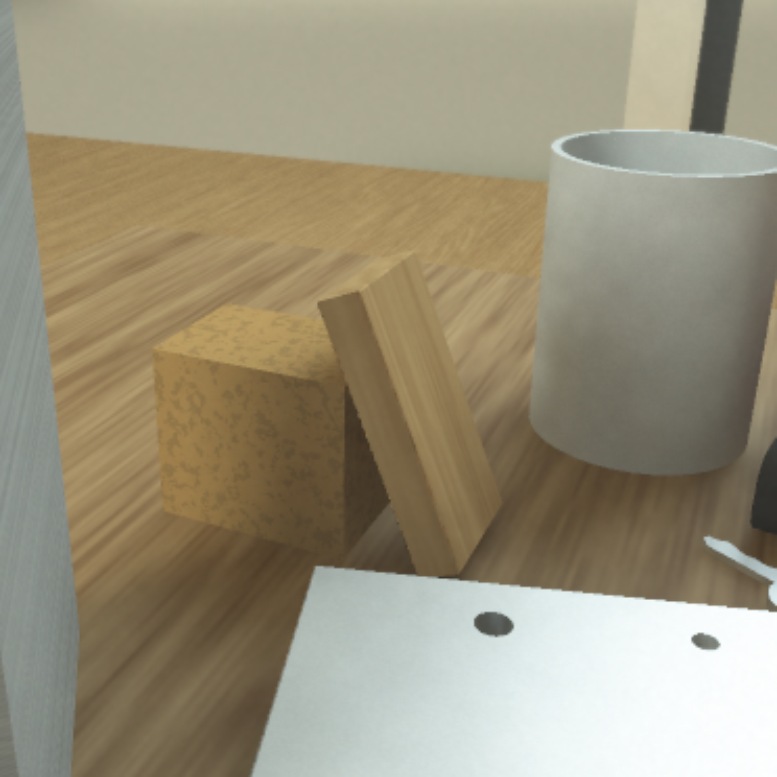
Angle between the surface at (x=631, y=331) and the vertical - 0°
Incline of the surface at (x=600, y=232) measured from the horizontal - 90°
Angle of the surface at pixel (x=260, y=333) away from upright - 90°
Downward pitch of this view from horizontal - 25°
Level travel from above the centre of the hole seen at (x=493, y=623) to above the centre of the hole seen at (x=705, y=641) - 0.05 m
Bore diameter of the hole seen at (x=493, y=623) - 0.01 m
